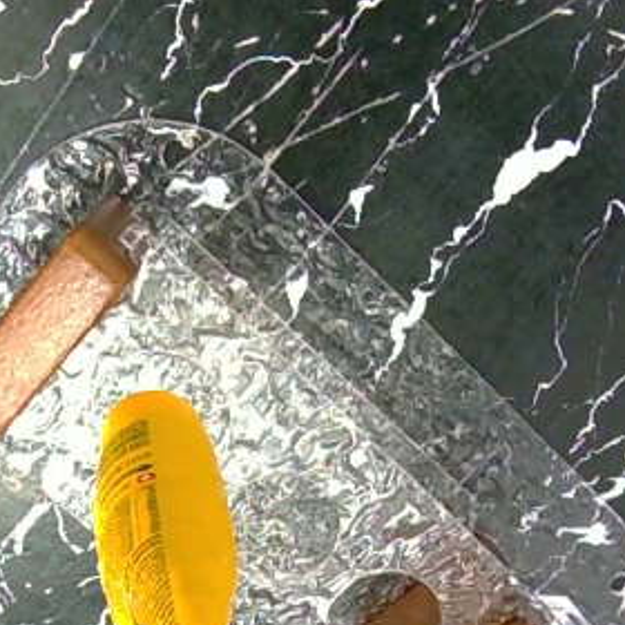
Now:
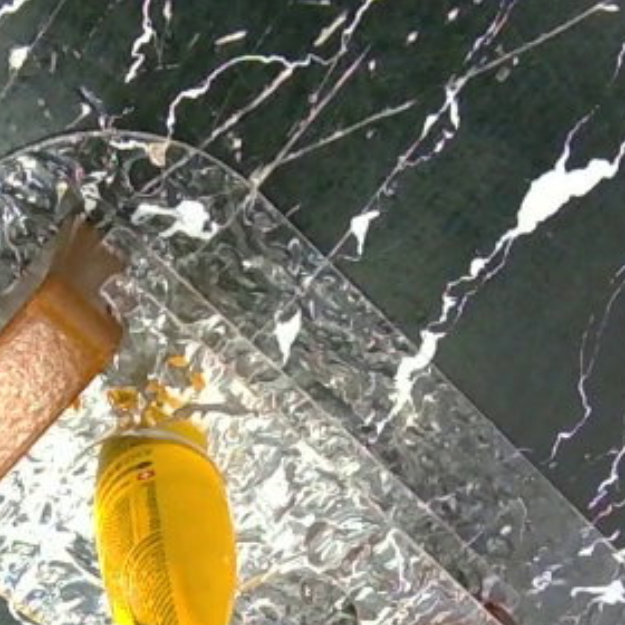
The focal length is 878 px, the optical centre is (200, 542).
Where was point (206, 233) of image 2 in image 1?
[227, 204]
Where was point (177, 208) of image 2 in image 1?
[203, 183]
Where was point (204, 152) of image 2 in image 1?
[225, 137]
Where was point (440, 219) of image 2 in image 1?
[426, 192]
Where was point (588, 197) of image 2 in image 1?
[554, 173]
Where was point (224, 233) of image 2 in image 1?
[242, 204]
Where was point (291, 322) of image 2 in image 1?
[299, 281]
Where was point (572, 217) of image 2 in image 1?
[542, 190]
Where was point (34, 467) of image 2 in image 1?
[69, 381]
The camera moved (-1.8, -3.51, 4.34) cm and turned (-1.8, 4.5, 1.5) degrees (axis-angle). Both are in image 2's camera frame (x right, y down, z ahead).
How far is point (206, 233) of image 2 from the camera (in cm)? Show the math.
Same point in image 1: (227, 204)
Lens distortion: small
Without the rotation = (227, 204) rotated by (1.8, -4.5, -1.5) degrees = (149, 172)
Shift in y = 172 − 233 = -61 px
Pixels from centre = 172 − 542 = -370 px
Depth = (focal length × move down − pixels from centre × move ahead) ÷ shift = (878 × (-3.51) − (-370) × 4.34) ÷ (-61) = (-3081.78 − (-1605.8)) ÷ (-61) = -1475.98 ÷ (-61) = 24.2 cm
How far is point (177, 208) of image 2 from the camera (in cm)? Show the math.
Same point in image 1: (203, 183)
Lens distortion: small
Without the rotation = (203, 183) rotated by (1.8, -4.5, -1.5) degrees = (124, 150)
Shift in y = 150 − 208 = -58 px
Pixels from centre = 150 − 542 = -392 px
Depth = (focal length × move down − pixels from centre × move ahead) ÷ shift = (878 × (-3.51) − (-392) × 4.34) ÷ (-58) = (-3081.78 − (-1701.28)) ÷ (-58) = -1380.5 ÷ (-58) = 23.8 cm
